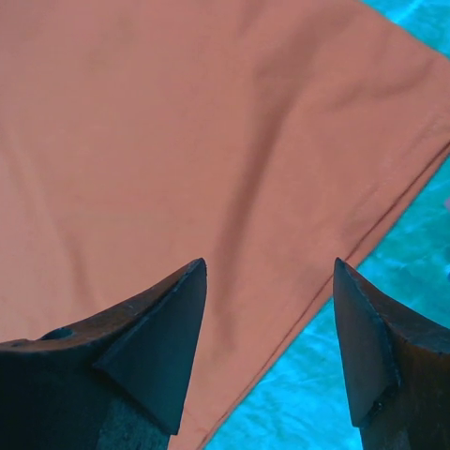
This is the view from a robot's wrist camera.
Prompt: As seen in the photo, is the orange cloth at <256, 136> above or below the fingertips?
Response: above

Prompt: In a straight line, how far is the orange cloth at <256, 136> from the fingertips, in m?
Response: approx 0.105 m

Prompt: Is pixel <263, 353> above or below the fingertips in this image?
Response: below

